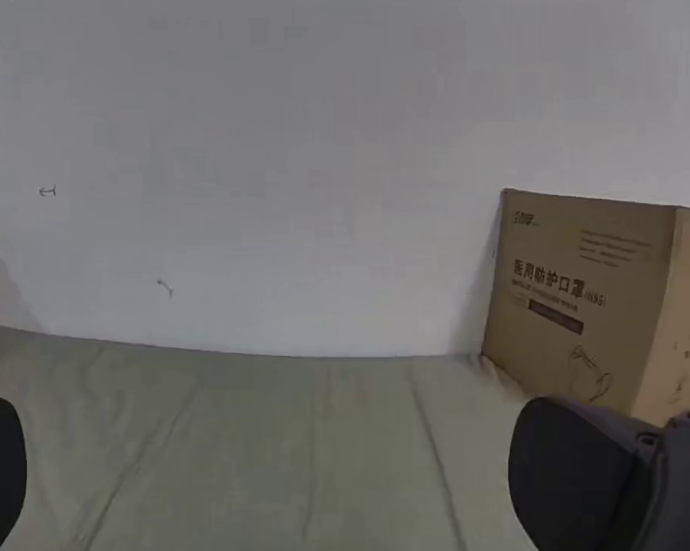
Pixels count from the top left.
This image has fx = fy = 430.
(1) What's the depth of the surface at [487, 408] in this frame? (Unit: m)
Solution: 0.957 meters
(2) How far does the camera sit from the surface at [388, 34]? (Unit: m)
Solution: 1.034 meters
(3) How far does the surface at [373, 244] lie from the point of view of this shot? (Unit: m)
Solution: 1.162 meters
